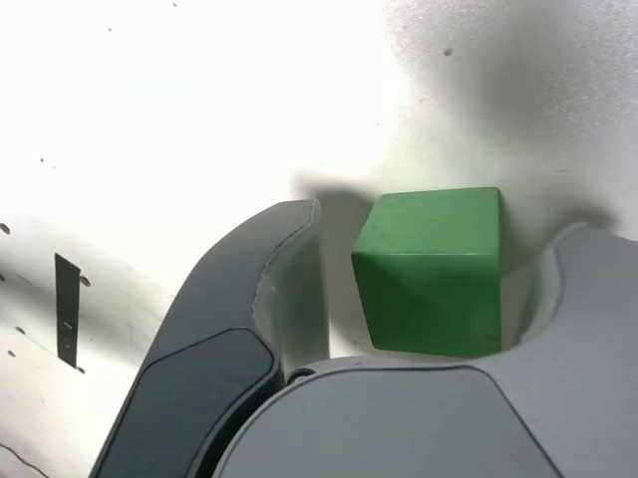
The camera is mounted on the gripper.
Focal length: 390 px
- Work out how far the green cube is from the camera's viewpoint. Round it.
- 11cm
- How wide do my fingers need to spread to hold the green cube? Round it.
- 4cm
